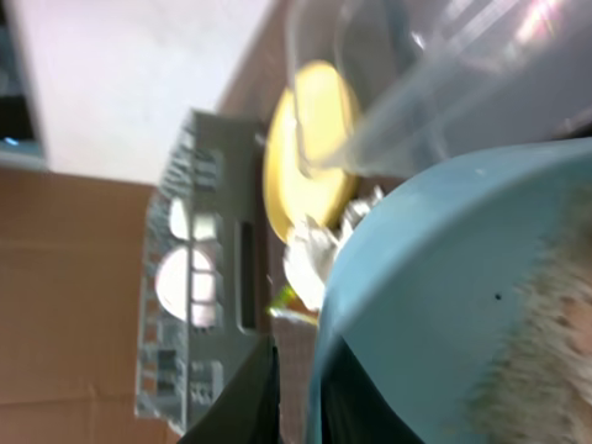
How far back from the lens is the surface at [231, 307] in centimeters?
Answer:
approximately 50.5 cm
Tell me the distance between the camera and the surface at [217, 190]. [centimeters]
Answer:
approximately 54.3 cm
How far away from the viewer does the surface at [172, 307] sit in centimeters?
Answer:
approximately 55.1 cm
Could you estimate how far the surface at [199, 79] is from the camera in centimeters?
Answer:
approximately 75.5 cm
Depth comparison between the surface at [24, 215] and the surface at [260, 212]: which is farther?
Answer:
the surface at [24, 215]
distance camera the surface at [234, 392]
[centimeters]
Answer:
approximately 6.6 cm
For the log: distance between the surface at [172, 307] and the surface at [217, 190] in centimeters?
Answer:
approximately 17.4 cm
I'd like to know the distance between the surface at [24, 215] and the surface at [231, 307]. [centimeters]
Answer:
approximately 76.0 cm
